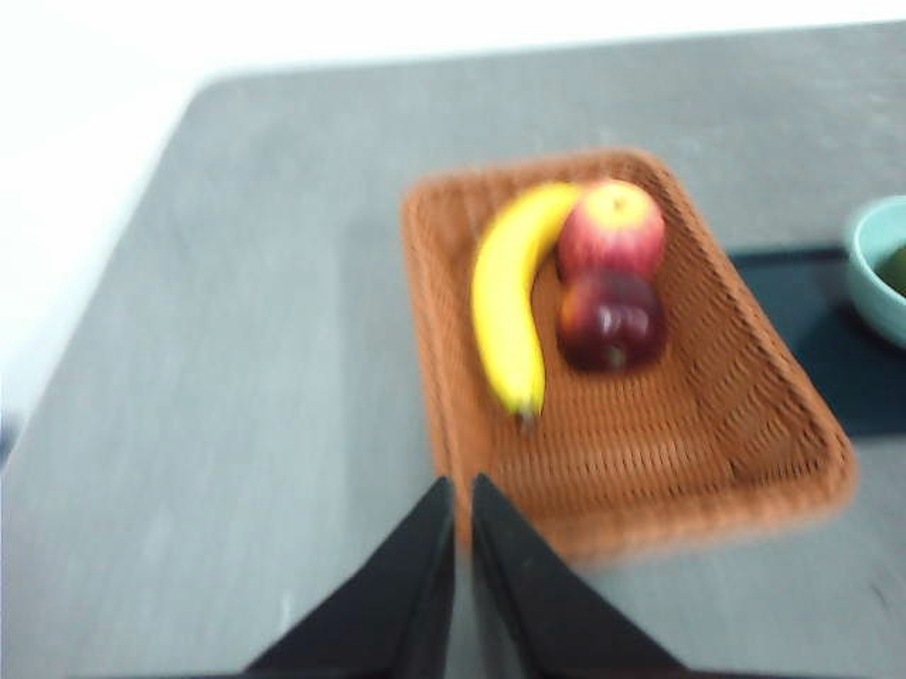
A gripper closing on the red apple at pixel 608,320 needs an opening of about 6.1 centimeters.
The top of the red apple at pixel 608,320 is 6.8 centimeters above the table.
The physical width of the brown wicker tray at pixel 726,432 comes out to 19.2 centimeters.
